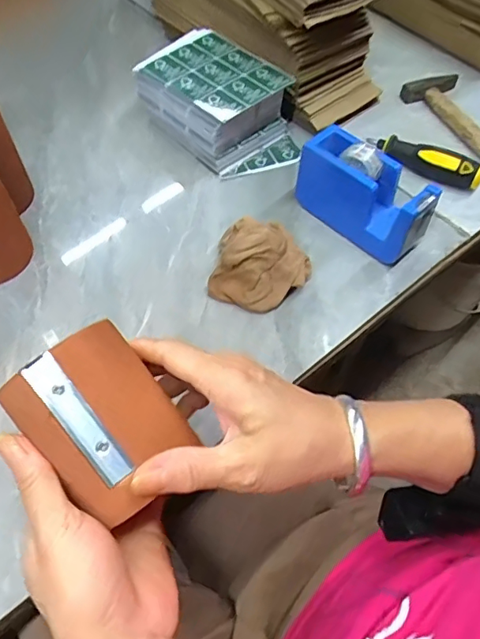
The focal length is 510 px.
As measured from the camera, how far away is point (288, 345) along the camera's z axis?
0.441 m

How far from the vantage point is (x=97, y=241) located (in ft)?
1.689

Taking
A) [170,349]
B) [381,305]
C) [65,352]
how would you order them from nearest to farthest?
[65,352]
[170,349]
[381,305]

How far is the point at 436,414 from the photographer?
311 mm

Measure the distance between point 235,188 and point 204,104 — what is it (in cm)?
8.9

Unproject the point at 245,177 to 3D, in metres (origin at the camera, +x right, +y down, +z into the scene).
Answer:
(0.007, -0.157, 0.559)

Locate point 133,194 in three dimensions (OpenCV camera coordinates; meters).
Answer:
(-0.117, -0.137, 0.553)

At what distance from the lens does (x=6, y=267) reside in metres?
0.471

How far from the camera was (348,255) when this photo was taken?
0.508m

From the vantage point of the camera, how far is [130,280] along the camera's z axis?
48.3cm

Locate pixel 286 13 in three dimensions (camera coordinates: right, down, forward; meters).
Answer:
(0.045, -0.301, 0.497)

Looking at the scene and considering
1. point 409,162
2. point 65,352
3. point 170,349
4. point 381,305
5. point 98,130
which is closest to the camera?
point 65,352

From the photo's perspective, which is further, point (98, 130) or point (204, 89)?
point (98, 130)

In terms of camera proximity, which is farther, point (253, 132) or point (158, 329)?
point (253, 132)

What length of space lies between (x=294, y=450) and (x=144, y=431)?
8.3 centimetres

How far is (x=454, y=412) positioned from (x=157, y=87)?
43.9 cm

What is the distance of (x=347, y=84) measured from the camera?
1.946 ft

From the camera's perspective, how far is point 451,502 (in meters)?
0.321

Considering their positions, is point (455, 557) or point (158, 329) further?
point (158, 329)

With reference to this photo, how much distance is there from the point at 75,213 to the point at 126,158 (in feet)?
0.317

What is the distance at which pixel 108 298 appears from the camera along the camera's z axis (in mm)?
473

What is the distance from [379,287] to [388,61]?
0.354m

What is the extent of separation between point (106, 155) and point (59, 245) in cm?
14.3
